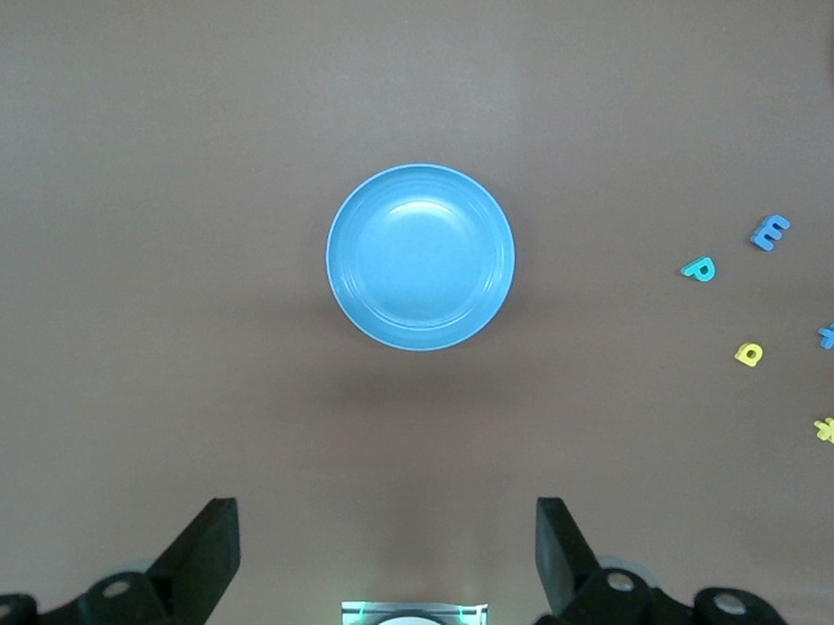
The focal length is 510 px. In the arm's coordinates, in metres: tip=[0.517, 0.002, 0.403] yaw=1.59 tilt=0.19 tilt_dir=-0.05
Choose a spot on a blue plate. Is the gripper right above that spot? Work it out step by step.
Blue plate: at (421, 250)
Spot straight below the gripper: (415, 272)
Error right in the picture ≈ 0.007 m
Error up in the picture ≈ 0.024 m
Picture right, in the arm's axes = (cos(yaw), sin(yaw)) = (cos(1.59), sin(1.59)) = (-0.019, 1.000)
Picture up, in the arm's axes = (-sin(yaw), cos(yaw)) = (-1.000, -0.019)
Move = error right × picture right + error up × picture up = 0.007 × (-0.019, 1.000) + 0.024 × (-1.000, -0.019) = (-0.024, 0.007) m
Goal = tip + move = (0.517, 0.002) + (-0.024, 0.007) = (0.493, 0.009) m
Length of the move = √((-0.024)² + 0.007²) = 0.025 m
Lined up (within 0.02 m)? 0.025 ≥ 0.02, so no
